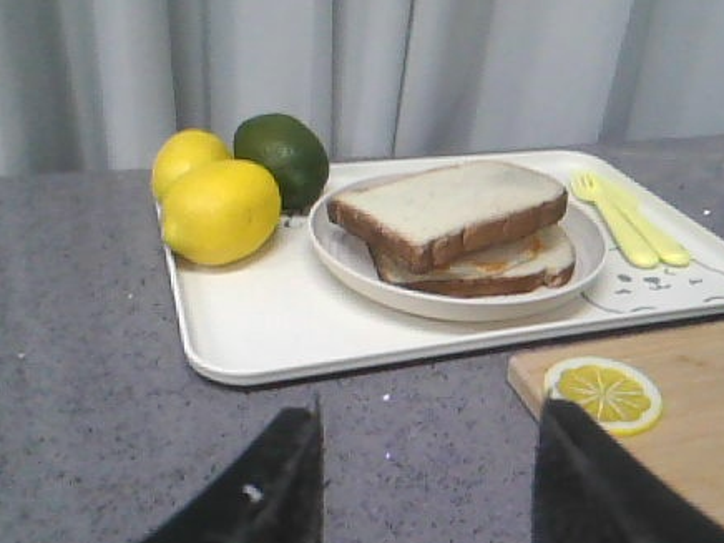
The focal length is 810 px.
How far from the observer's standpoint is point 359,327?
47.5 cm

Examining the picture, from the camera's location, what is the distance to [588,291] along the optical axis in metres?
0.523

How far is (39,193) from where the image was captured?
626 millimetres

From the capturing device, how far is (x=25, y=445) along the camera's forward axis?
387mm

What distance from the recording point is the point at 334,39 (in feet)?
2.254

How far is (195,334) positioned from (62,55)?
12.54 inches

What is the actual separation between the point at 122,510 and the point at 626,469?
300mm

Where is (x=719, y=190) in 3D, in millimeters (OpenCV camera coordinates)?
(308, -70, 682)

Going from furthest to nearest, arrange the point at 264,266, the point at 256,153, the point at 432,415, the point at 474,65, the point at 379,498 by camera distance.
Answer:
the point at 474,65
the point at 256,153
the point at 264,266
the point at 432,415
the point at 379,498

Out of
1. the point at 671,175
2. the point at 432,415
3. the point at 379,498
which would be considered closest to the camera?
the point at 379,498

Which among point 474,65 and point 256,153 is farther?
point 474,65

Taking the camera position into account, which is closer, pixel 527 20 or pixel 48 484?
pixel 48 484

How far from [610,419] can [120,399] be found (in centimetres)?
24.0

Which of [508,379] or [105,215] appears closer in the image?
[508,379]

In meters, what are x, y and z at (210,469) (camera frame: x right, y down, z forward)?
(-0.068, 0.089, 0.374)

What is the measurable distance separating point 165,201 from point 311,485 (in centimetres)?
43.7

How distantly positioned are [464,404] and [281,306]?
0.442ft

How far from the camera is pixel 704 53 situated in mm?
792

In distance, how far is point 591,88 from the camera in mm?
780

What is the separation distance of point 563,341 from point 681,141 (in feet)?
1.359

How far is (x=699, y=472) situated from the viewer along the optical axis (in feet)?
1.168

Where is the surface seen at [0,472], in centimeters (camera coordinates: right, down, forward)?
(-15.7, 8.8, 37.2)

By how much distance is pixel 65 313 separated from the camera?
0.484m
